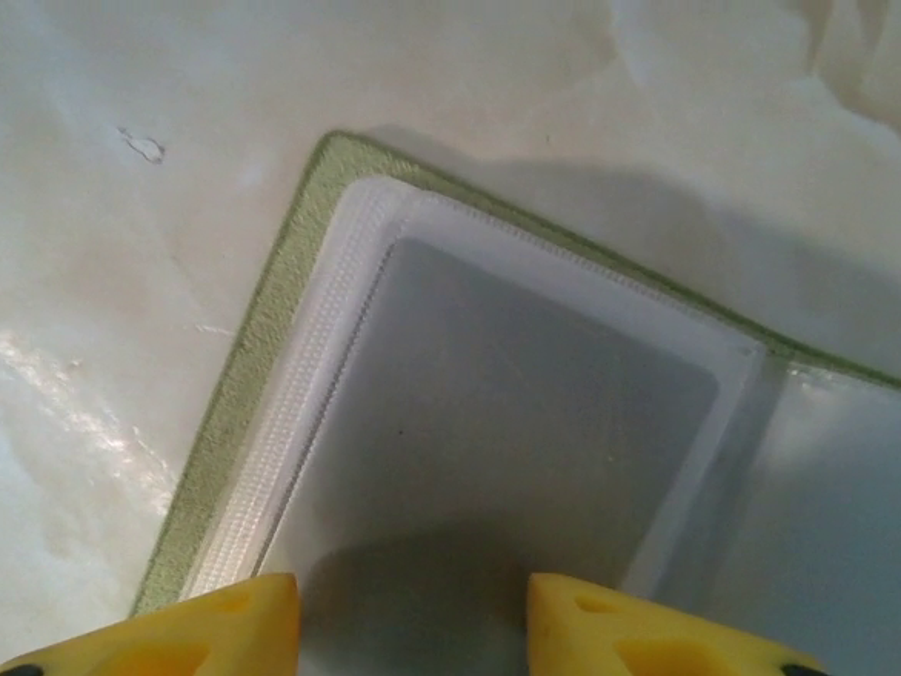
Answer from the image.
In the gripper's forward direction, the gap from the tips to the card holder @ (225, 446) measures 0.7 in.
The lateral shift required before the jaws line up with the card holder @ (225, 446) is 1.2 in to the left.
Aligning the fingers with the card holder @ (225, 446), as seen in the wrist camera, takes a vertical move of 0.7 in up.
